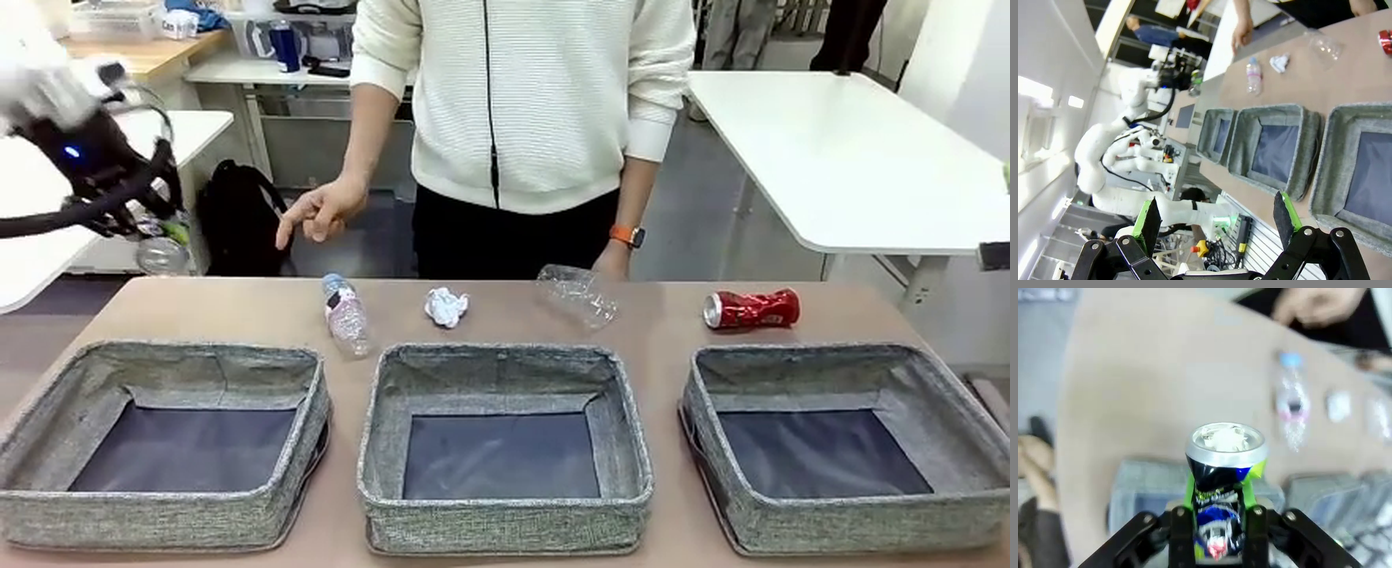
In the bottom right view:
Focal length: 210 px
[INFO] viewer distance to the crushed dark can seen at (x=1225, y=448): 12.0 cm
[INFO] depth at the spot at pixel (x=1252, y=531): 8.8 cm
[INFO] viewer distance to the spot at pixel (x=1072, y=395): 25.4 cm
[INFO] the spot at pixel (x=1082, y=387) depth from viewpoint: 25.5 cm
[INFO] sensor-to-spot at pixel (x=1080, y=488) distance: 29.9 cm
